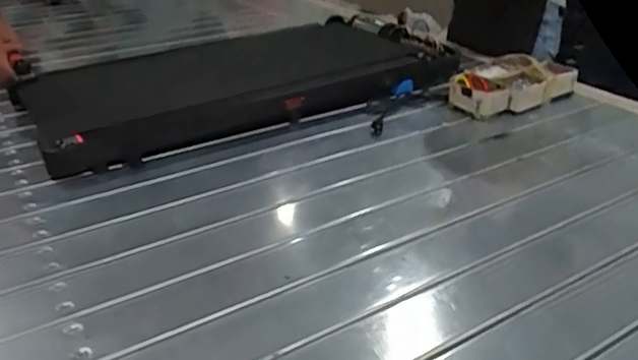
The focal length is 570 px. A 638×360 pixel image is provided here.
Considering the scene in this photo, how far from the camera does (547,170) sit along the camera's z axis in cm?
111.1

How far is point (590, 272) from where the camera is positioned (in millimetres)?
836

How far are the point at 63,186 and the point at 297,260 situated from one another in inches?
20.46

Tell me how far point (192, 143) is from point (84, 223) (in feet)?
1.123

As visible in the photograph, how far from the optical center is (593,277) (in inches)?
32.27

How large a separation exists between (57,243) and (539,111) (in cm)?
110.8

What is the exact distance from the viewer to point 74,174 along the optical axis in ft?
3.685

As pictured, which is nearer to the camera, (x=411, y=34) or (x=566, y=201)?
(x=566, y=201)

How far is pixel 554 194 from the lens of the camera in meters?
1.039

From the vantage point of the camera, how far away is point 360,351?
691mm

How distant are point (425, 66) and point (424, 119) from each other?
152mm

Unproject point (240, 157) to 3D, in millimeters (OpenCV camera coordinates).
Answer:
(-167, -48, 1213)

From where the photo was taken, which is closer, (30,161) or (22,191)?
(22,191)

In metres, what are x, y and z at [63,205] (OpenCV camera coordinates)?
(-0.457, 0.046, 1.025)

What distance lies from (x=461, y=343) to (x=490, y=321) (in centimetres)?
6.5

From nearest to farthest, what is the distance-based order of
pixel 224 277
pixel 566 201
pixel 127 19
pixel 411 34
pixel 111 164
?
pixel 224 277 → pixel 566 201 → pixel 111 164 → pixel 411 34 → pixel 127 19

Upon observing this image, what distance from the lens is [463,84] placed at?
1.385 metres

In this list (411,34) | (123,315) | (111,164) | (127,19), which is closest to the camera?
(123,315)

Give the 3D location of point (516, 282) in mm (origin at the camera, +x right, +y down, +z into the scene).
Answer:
(287, 148, 833)

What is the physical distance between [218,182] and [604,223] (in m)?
0.686

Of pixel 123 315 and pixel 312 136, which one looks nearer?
pixel 123 315

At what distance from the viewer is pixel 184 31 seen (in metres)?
2.114

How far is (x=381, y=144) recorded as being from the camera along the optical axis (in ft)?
4.143
